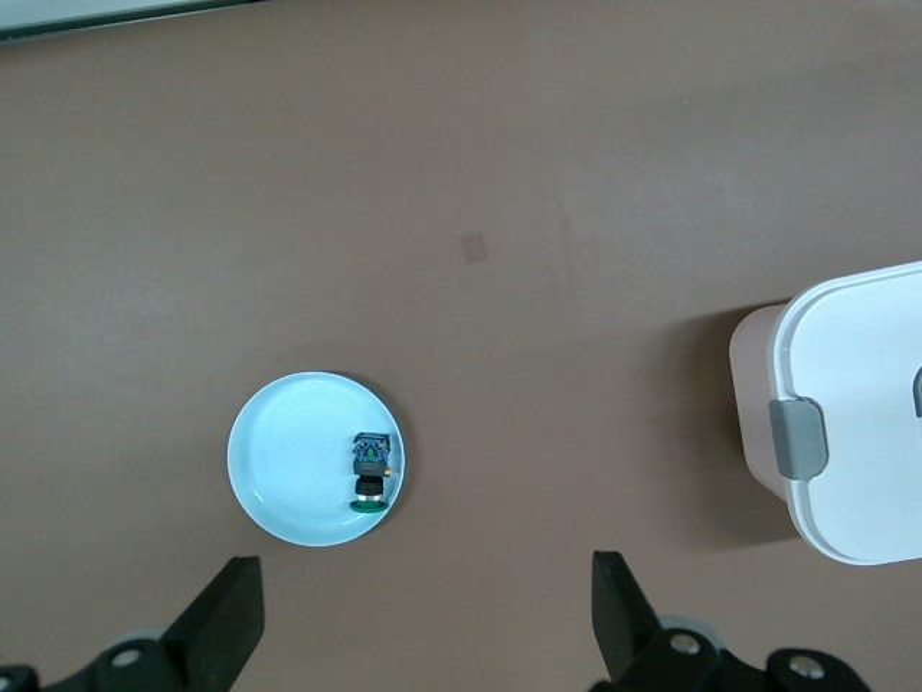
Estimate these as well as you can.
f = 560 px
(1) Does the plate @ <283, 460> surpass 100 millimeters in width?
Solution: yes
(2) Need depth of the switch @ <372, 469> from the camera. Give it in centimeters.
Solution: Maybe 56.7 centimeters.
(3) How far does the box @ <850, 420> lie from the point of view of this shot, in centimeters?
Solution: Maybe 44.3 centimeters.
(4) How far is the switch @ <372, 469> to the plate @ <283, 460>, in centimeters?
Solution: I get 10.6 centimeters.
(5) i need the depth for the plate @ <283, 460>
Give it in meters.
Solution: I'd say 0.597 meters.
